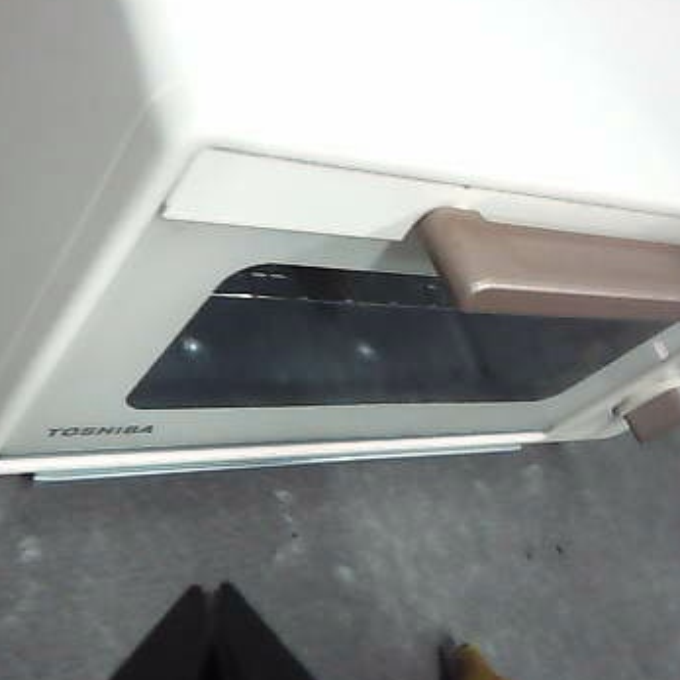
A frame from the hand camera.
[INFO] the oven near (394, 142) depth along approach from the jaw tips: 109 millimetres.
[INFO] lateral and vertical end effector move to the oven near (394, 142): Right by 41 millimetres and up by 54 millimetres.
